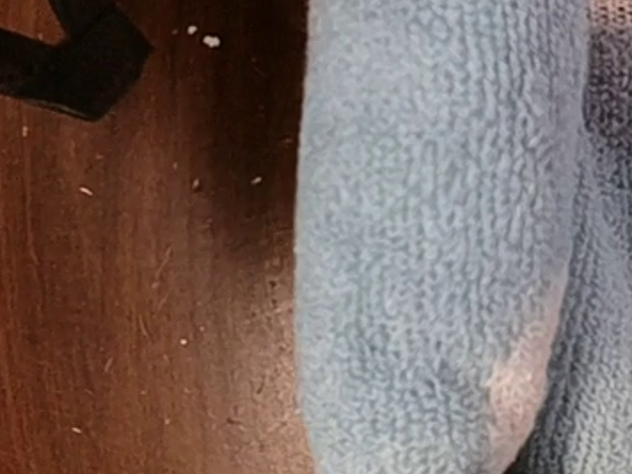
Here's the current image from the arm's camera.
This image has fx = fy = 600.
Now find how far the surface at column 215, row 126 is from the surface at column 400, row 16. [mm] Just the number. 73
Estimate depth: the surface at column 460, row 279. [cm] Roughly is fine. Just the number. 6
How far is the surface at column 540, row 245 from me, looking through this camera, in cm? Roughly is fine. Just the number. 6
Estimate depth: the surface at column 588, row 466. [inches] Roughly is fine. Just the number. 3
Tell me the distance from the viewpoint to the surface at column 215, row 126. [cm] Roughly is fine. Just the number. 13
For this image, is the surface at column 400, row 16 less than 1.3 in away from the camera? no
